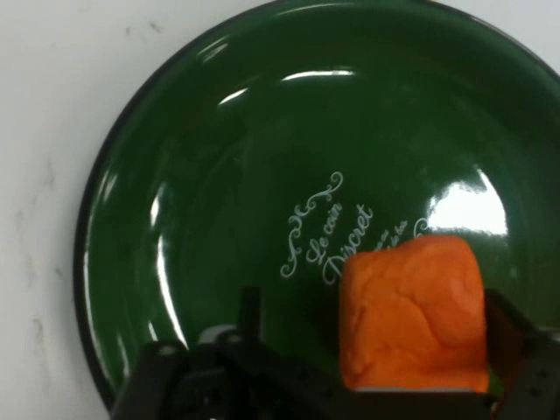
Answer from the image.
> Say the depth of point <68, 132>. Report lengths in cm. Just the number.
25.0
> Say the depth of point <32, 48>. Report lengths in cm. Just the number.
25.8
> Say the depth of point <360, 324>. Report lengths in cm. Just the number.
18.4
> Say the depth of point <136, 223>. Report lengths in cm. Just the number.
22.8
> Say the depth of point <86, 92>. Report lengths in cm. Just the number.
25.4
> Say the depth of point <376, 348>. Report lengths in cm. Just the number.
18.2
